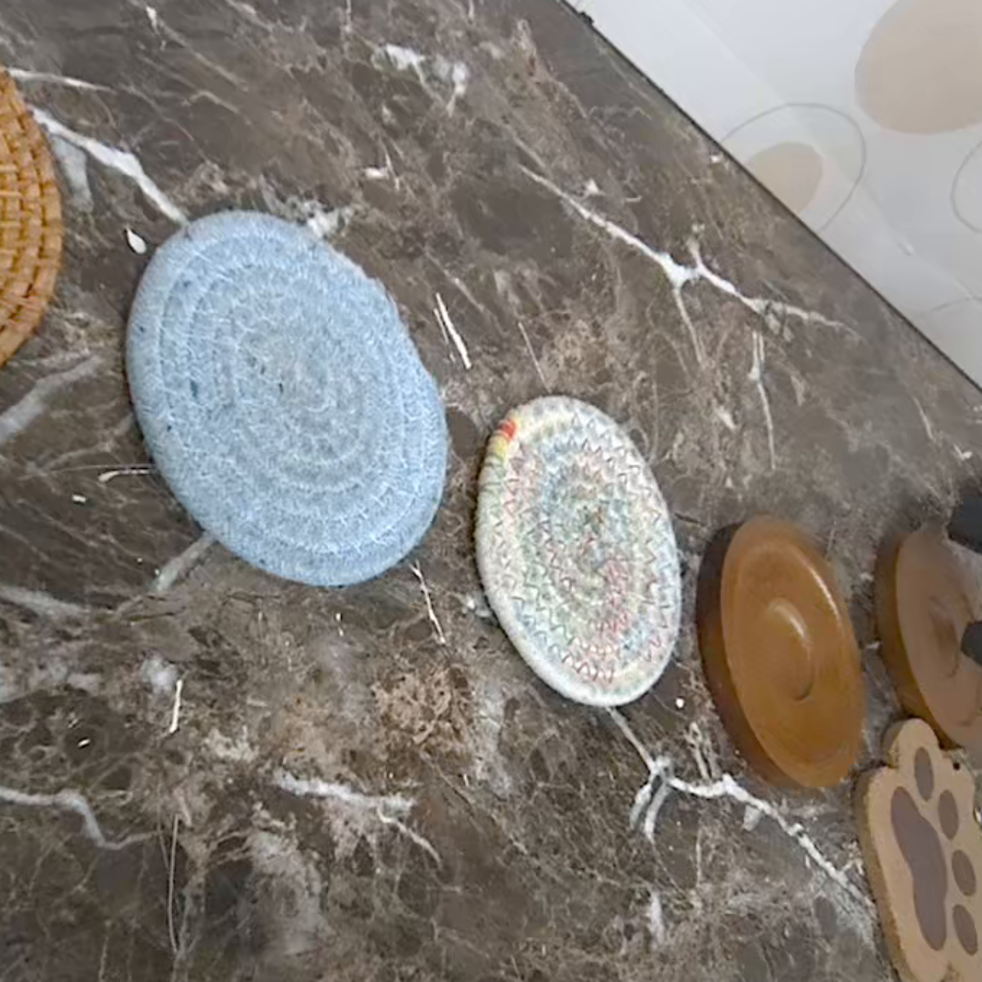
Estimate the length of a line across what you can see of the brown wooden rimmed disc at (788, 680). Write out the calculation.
Actual span ~ 10.8 cm
Opposite edges: (735, 525), (824, 786)
Span in the image = sqrt((824 - 735)**2 + (786 - 525)**2) = 276 px
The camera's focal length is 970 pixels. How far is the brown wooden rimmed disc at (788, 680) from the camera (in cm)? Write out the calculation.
Distance = focal length * actual span / span in the image = 970 * 10.8 / 276 = 38.0 cm
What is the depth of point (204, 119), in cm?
29.0
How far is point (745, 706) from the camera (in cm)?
37.8
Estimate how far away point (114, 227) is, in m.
0.261
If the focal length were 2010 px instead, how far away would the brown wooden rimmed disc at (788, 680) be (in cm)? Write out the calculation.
Distance = focal length * actual span / span in the image = 2010 * 10.8 / 276 = 78.7 cm
